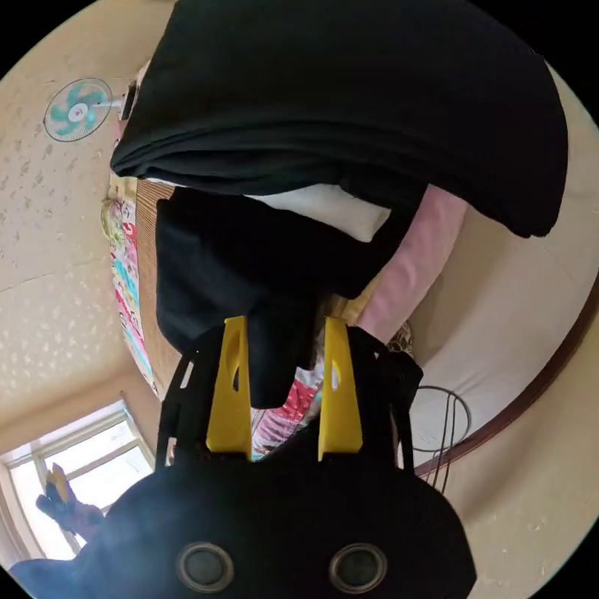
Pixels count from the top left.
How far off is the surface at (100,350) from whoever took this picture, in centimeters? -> Approximately 124.9 centimeters.
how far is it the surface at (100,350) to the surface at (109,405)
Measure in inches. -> Approximately 21.5 inches.
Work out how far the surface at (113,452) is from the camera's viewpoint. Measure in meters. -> Approximately 1.062 meters.
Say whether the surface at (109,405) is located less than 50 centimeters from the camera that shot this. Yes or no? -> No.
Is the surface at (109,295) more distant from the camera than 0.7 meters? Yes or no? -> Yes.
